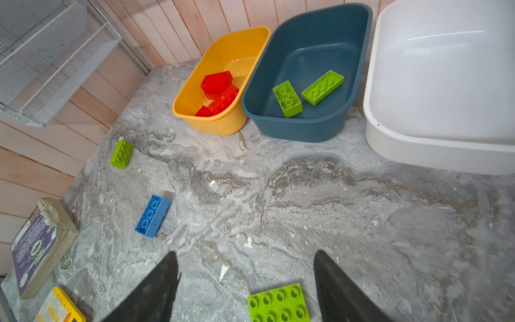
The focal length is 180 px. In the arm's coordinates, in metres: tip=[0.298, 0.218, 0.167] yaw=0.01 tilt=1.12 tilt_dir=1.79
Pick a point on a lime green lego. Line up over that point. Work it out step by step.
Lime green lego: pixel (279, 304)
Spot straight below the gripper: (300, 280)
Gap right in the picture ≈ -0.024 m
Gap up in the picture ≈ -0.022 m
Picture right, in the arm's axes = (cos(yaw), sin(yaw)) = (cos(0.01), sin(0.01)) = (1.000, 0.010)
Picture up, in the arm's axes = (-sin(yaw), cos(yaw)) = (-0.010, 1.000)
Move = gap right · picture right + gap up · picture up = -0.024 · (1.000, 0.010) + (-0.022) · (-0.010, 1.000) = (-0.024, -0.022) m
Target = tip + move = (0.298, 0.218) + (-0.024, -0.022) = (0.274, 0.196) m
Length of the move = √((-0.024)² + (-0.022)²) = 0.033 m
Lined up before moving (within 0.02 m)? 0.033 ≥ 0.02, so no
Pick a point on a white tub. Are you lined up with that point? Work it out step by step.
White tub: pixel (438, 105)
Spot straight below the gripper: (300, 280)
Gap right in the picture ≈ 0.214 m
Gap up in the picture ≈ 0.183 m
Picture right, in the arm's axes = (cos(yaw), sin(yaw)) = (cos(0.01), sin(0.01)) = (1.000, 0.010)
Picture up, in the arm's axes = (-sin(yaw), cos(yaw)) = (-0.010, 1.000)
Move = gap right · picture right + gap up · picture up = 0.214 · (1.000, 0.010) + 0.183 · (-0.010, 1.000) = (0.212, 0.185) m
Target = tip + move = (0.298, 0.218) + (0.212, 0.185) = (0.510, 0.403) m
Length of the move = √(0.212² + 0.185²) = 0.281 m
Lined up (within 0.02 m)? 0.281 ≥ 0.02, so no
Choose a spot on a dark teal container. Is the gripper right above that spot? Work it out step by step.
Dark teal container: pixel (319, 41)
Spot straight below the gripper: (300, 280)
Gap right in the picture ≈ 0.108 m
Gap up in the picture ≈ 0.392 m
Picture right, in the arm's axes = (cos(yaw), sin(yaw)) = (cos(0.01), sin(0.01)) = (1.000, 0.010)
Picture up, in the arm's axes = (-sin(yaw), cos(yaw)) = (-0.010, 1.000)
Move = gap right · picture right + gap up · picture up = 0.108 · (1.000, 0.010) + 0.392 · (-0.010, 1.000) = (0.104, 0.393) m
Target = tip + move = (0.298, 0.218) + (0.104, 0.393) = (0.402, 0.611) m
Length of the move = √(0.104² + 0.393²) = 0.407 m
Lined up (within 0.02 m)? 0.407 ≥ 0.02, so no
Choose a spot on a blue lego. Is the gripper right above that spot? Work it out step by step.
Blue lego: pixel (151, 219)
Spot straight below the gripper: (300, 280)
Gap right in the picture ≈ -0.246 m
Gap up in the picture ≈ 0.088 m
Picture right, in the arm's axes = (cos(yaw), sin(yaw)) = (cos(0.01), sin(0.01)) = (1.000, 0.010)
Picture up, in the arm's axes = (-sin(yaw), cos(yaw)) = (-0.010, 1.000)
Move = gap right · picture right + gap up · picture up = -0.246 · (1.000, 0.010) + 0.088 · (-0.010, 1.000) = (-0.247, 0.086) m
Target = tip + move = (0.298, 0.218) + (-0.247, 0.086) = (0.051, 0.304) m
Length of the move = √((-0.247)² + 0.086²) = 0.262 m
Lined up (within 0.02 m)? 0.262 ≥ 0.02, so no
